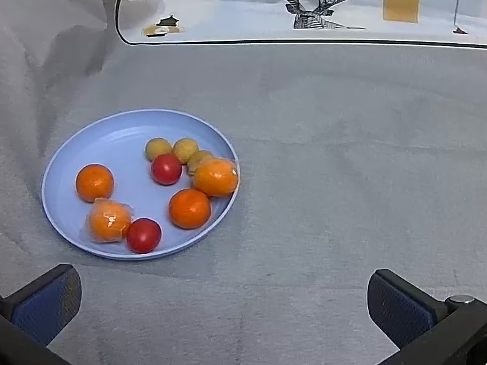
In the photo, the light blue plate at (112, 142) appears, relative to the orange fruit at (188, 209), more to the left.
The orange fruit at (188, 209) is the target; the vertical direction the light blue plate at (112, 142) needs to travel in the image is down.
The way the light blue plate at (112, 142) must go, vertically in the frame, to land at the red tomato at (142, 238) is down.
